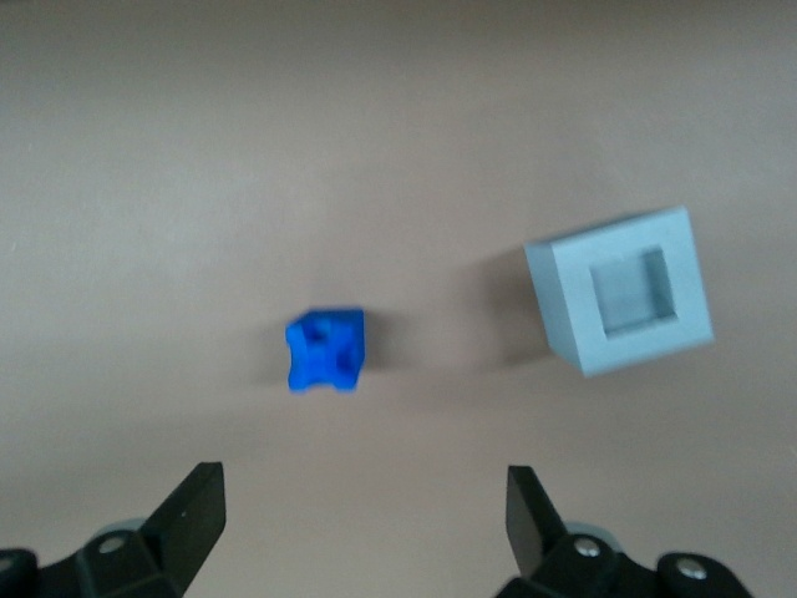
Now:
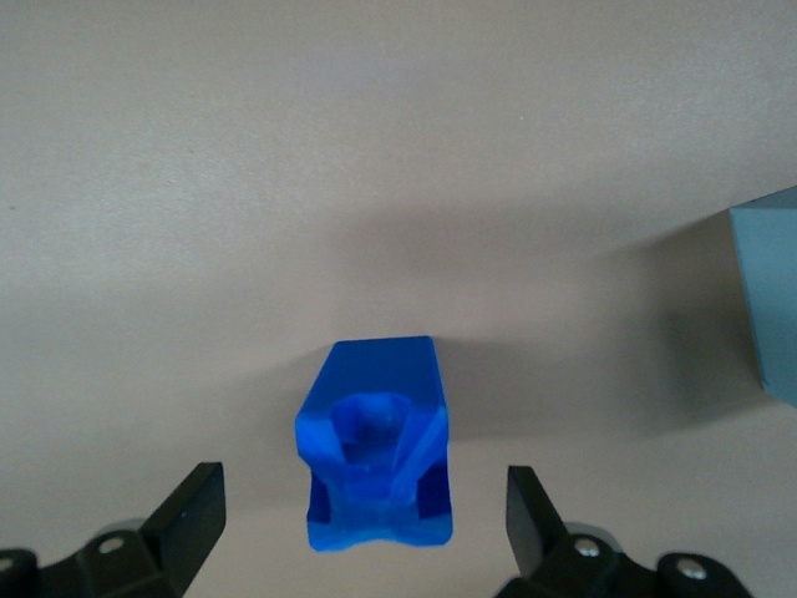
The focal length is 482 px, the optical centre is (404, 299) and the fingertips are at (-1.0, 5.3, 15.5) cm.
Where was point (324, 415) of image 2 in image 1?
[298, 326]
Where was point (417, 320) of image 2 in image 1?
[354, 296]
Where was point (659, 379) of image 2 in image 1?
[488, 338]
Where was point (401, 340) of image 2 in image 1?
[345, 310]
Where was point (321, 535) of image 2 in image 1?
[295, 378]
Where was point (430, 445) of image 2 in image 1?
[342, 340]
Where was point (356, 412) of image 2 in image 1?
[313, 328]
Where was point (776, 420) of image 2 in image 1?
[557, 365]
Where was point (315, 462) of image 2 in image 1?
[293, 345]
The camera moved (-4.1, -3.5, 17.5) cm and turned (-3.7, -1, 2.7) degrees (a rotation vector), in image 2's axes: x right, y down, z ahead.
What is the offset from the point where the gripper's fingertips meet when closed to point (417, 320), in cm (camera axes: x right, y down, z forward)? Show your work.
Same point in image 1: (354, 296)
Lens distortion: small
With the camera's turn undone = (354, 296) rotated by (3.7, 1, -2.7) degrees = (362, 267)
Disparity in x = 362 - 417 = -55 px
Pixels from centre = 362 - 404 = -42 px
Depth = (focal length · move right - pixels from centre · move ahead) / disparity = (482 · (-4.1) - (-42) · 17.5) / (-55) = (-1976.2 - (-735)) / (-55) = -1241.2 / (-55) = 22.6 cm
Right of the camera = (x - centre x) · depth / focal length = (417 - 404) · 22.6 / 482 = 0.6 cm
Down from the camera = (y - centre y) · depth / focal length = (320 - 299) · 22.6 / 482 = 1.0 cm
From the fingertips = (right, down, depth) - fingertips = (0.6, 1.0, 22.6) - (-1.0, 5.3, 15.5) = (1.6, -4.3, 7.1) cm
Would the fingertips close on that exact spot? no
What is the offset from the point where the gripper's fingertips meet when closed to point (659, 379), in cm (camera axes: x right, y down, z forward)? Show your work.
Same point in image 1: (488, 338)
Lens distortion: small
With the camera's turn undone = (488, 338) rotated by (3.7, 1, -2.7) degrees = (497, 303)
Disparity in x = 497 - 659 = -162 px
Pixels from centre = 497 - 404 = 93 px
Depth = (focal length · move right - pixels from centre · move ahead) / disparity = (482 · (-4.1) - 93 · 17.5) / (-162) = (-1976.2 - 1627.5) / (-162) = -3603.7 / (-162) = 22.2 cm
Right of the camera = (x - centre x) · depth / focal length = (659 - 404) · 22.2 / 482 = 11.7 cm
Down from the camera = (y - centre y) · depth / focal length = (379 - 299) · 22.2 / 482 = 3.7 cm
From the fingertips = (right, down, depth) - fingertips = (11.7, 3.7, 22.2) - (-1.0, 5.3, 15.5) = (12.7, -1.6, 6.7) cm
Would the fingertips close on that exact spot? no
